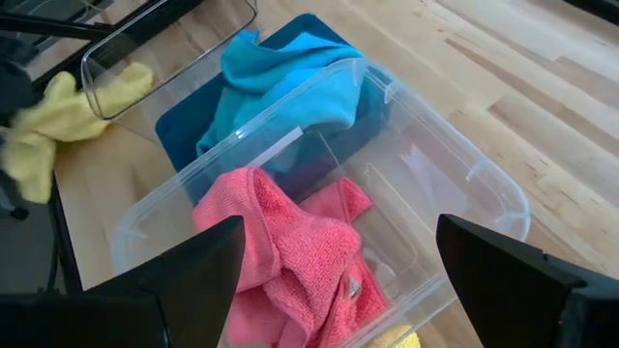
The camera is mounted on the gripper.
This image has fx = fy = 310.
Input: Find the left/right offset of the pink towel near (308, 299) relative to the tips of the gripper.
Output: left: 1.6 centimeters
Input: The pink towel near (308, 299) — how far ahead of the fingertips along the approach axis?
[a] 9.5 centimeters
[b] 6.3 centimeters
[c] 2.7 centimeters
[d] 4.1 centimeters
Output: [a] 9.5 centimeters
Input: I'd like to know the vertical offset, gripper frame, from my fingers' line to the pink towel near (308, 299).
[a] down: 11.7 centimeters
[b] up: 11.7 centimeters
Output: [a] down: 11.7 centimeters
Input: Is the cyan towel near (265, 72) less than 13 centimeters from where the fingers end?
[a] Yes
[b] No
Output: [b] No
